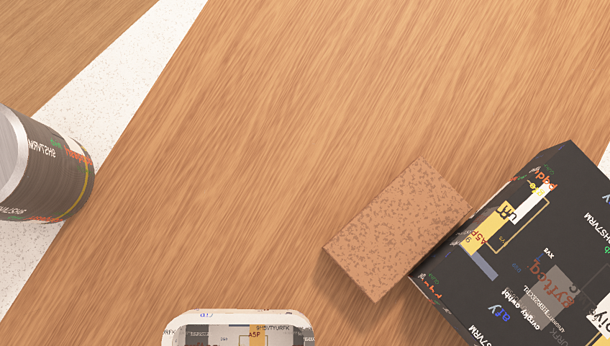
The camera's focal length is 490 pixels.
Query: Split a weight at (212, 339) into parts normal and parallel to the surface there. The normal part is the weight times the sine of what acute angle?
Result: About 90°.
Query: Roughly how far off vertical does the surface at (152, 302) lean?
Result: About 90°.
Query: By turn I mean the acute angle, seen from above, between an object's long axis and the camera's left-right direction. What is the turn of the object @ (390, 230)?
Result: About 43°.
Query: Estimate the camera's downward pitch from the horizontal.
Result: About 81°.
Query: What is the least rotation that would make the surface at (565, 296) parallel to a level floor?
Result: About 0°.
